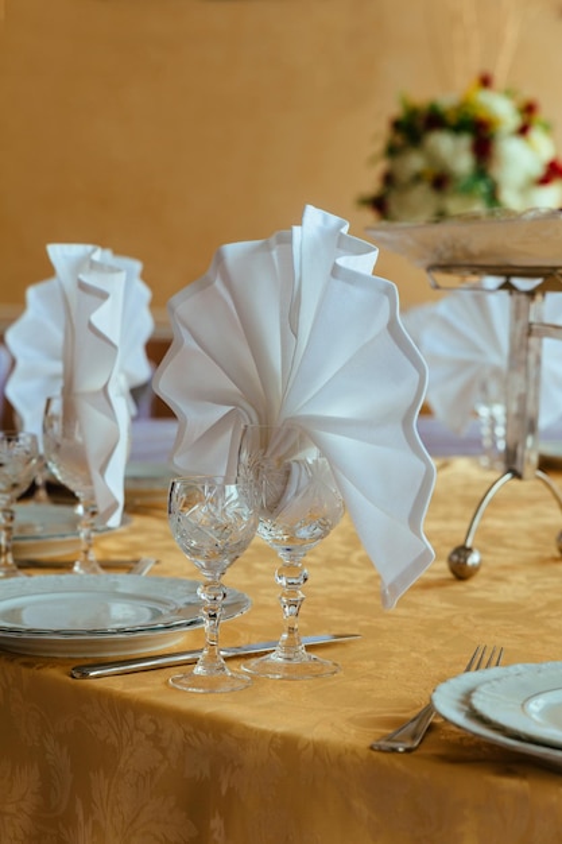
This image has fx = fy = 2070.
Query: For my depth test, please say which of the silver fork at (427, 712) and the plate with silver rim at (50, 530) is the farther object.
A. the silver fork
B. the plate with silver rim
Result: B. the plate with silver rim
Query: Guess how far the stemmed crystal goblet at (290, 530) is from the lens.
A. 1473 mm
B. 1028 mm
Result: A. 1473 mm
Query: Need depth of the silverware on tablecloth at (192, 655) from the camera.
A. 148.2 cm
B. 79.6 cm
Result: A. 148.2 cm
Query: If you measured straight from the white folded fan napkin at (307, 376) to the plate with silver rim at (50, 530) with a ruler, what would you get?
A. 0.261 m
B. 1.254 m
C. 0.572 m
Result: C. 0.572 m
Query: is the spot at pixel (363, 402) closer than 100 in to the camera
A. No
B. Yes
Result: B. Yes
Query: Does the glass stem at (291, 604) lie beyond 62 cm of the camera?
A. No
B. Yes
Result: B. Yes
